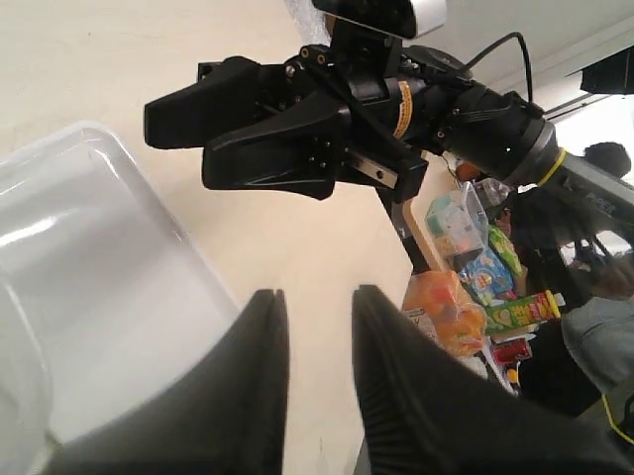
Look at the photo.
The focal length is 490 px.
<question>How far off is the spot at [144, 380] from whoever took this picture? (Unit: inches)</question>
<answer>about 14.0 in</answer>
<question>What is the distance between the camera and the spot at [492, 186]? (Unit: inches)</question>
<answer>about 56.7 in</answer>
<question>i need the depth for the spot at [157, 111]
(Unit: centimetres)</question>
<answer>about 23.6 cm</answer>
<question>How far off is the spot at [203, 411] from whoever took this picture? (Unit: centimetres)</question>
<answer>about 6.6 cm</answer>
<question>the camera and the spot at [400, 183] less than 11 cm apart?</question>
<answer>nope</answer>
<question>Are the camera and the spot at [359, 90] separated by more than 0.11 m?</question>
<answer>yep</answer>
